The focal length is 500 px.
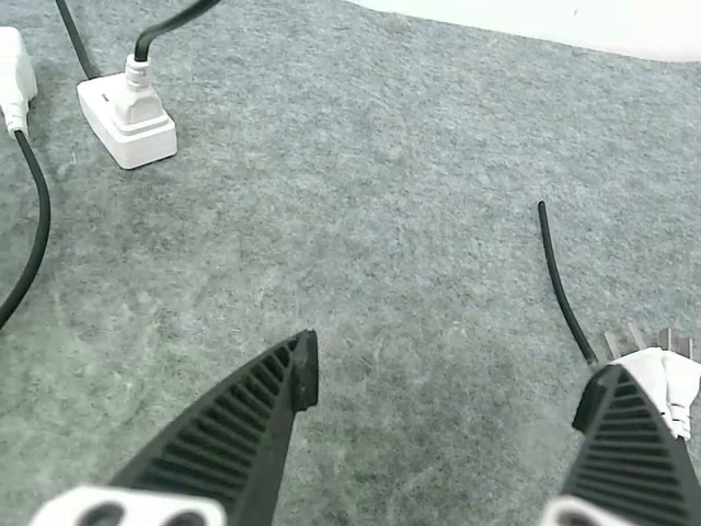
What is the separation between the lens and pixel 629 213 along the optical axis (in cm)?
28.6

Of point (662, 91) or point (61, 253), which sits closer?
point (61, 253)

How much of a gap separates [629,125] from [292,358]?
32.1cm

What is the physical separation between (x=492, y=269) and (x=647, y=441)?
153 millimetres

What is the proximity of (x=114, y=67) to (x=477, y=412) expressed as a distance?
0.840 ft

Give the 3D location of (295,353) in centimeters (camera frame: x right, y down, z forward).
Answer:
(-1.2, 2.2, 12.1)

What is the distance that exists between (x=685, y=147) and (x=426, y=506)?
0.997 ft

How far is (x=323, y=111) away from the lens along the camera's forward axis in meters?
0.29

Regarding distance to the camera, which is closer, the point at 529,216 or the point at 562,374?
the point at 562,374

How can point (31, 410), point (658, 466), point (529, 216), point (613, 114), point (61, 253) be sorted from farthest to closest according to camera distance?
1. point (613, 114)
2. point (529, 216)
3. point (61, 253)
4. point (31, 410)
5. point (658, 466)

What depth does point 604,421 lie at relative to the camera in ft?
0.32

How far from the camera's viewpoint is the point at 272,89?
28.9 cm

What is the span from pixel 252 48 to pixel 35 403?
0.764ft

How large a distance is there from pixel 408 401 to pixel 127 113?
168 mm

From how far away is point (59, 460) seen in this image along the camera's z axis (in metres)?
0.16

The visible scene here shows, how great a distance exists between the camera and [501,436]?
0.19m

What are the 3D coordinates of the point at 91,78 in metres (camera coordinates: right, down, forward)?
(-0.132, -0.095, 0.260)

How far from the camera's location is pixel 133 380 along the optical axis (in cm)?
17.6

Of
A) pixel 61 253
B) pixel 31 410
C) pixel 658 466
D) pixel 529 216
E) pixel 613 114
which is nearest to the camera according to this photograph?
pixel 658 466

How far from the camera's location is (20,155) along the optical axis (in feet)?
0.74

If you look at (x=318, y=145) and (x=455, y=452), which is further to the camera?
(x=318, y=145)

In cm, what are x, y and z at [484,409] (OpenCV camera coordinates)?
(5.5, 5.8, 19.7)

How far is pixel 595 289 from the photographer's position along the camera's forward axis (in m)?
0.25
